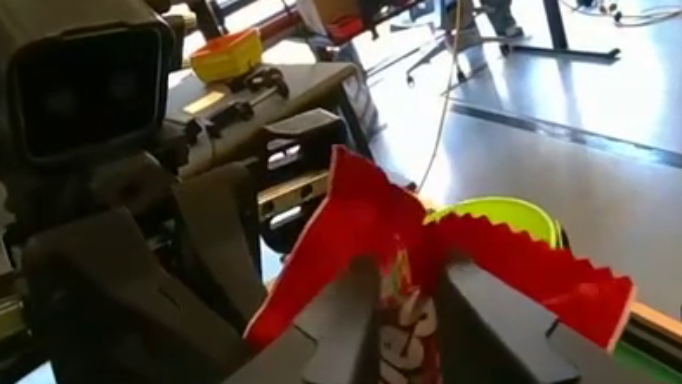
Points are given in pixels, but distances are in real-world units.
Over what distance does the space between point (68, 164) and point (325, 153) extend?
0.097m

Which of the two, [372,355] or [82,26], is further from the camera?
[82,26]

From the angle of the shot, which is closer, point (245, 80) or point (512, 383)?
point (512, 383)

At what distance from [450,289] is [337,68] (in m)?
0.952

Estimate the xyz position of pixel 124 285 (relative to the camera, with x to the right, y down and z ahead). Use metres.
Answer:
(-0.057, 0.025, 0.152)

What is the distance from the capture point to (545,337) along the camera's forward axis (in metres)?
0.070

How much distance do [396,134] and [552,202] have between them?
1219 mm

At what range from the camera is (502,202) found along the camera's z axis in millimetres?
525

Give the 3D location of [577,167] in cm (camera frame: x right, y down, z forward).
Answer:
(96.3, -10.0, 226.2)

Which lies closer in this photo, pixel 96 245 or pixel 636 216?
pixel 96 245

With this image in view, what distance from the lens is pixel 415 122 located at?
10.625 ft

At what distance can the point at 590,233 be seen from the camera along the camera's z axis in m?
1.911

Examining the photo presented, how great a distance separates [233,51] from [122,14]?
1.086 meters

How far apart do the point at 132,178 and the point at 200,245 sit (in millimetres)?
38

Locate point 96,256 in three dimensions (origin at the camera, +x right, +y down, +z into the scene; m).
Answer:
(-0.065, 0.017, 0.153)

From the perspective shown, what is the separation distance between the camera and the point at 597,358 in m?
0.065

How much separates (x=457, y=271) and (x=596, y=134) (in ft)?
8.415

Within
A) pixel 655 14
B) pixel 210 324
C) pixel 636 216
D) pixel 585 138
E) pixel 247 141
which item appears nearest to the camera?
pixel 210 324

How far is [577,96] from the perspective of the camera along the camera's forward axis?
275.3cm

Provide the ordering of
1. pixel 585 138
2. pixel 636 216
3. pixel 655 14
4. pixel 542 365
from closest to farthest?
pixel 542 365 → pixel 636 216 → pixel 585 138 → pixel 655 14

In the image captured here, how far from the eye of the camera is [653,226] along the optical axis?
181.8 centimetres

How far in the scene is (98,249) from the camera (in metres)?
0.154

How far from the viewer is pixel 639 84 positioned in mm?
2612
